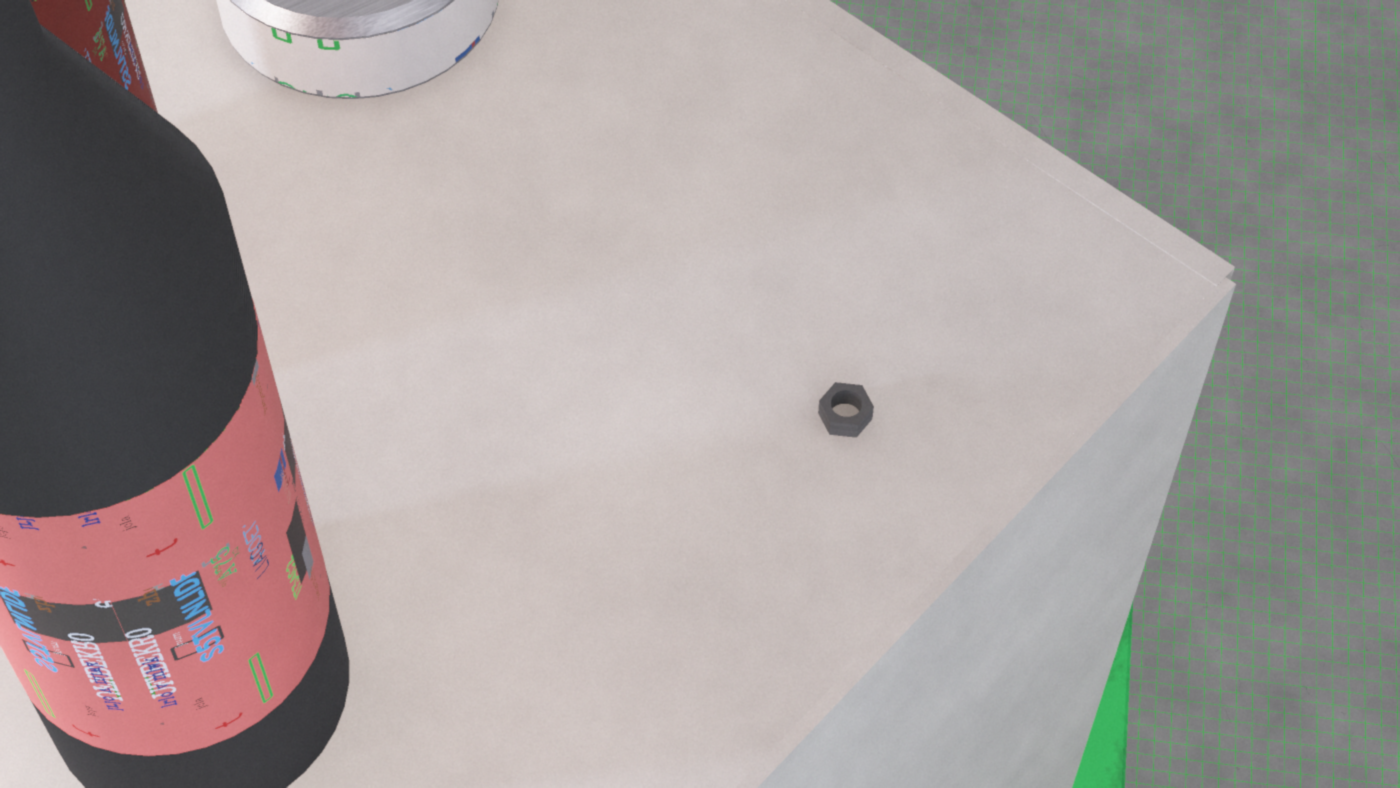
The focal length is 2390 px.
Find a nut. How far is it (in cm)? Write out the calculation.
Location: (845, 397)
Endpoints: (819, 406), (872, 412)
Span in pixels = √((872 - 819)² + (412 - 406)²) = 53 px
Physical span ≈ 1.4 cm
Depth = focal length × physical span / span in pixels = 2390 × 1.4 / 53 = 63.1 cm
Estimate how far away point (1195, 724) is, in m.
2.02
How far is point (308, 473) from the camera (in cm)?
63.9
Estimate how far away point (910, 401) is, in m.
0.65
